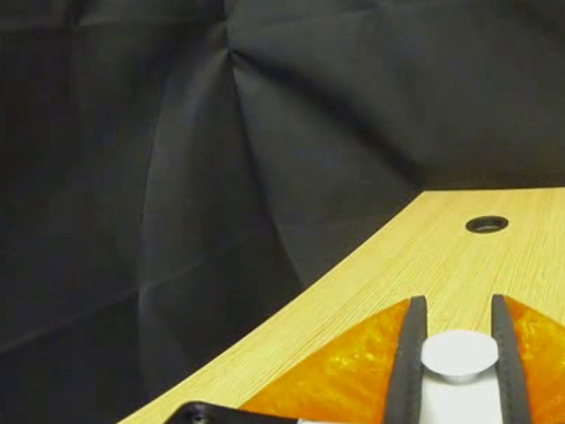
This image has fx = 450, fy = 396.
distance between the surface at <157, 198> and the white teacup lid at <459, 409> (metres):
0.563
the surface at <236, 160> behind the surface at <157, 198> (depth) (metres):
0.094
the white teacup lid at <459, 409> compared to the surface at <117, 20>, nearer:
white teacup lid at <459, 409>
